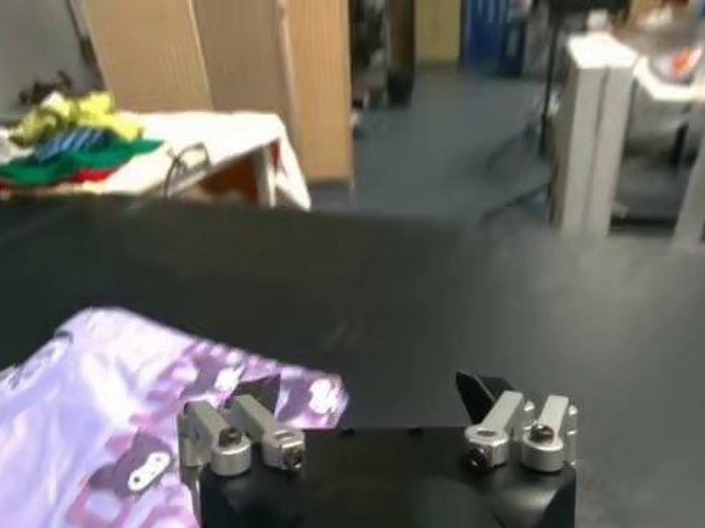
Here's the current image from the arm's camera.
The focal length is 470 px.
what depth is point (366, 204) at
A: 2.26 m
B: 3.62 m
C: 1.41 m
A
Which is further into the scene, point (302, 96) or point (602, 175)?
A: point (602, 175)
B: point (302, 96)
B
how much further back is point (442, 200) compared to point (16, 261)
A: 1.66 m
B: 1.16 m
A
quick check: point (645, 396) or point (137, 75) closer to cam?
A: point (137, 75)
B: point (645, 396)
B
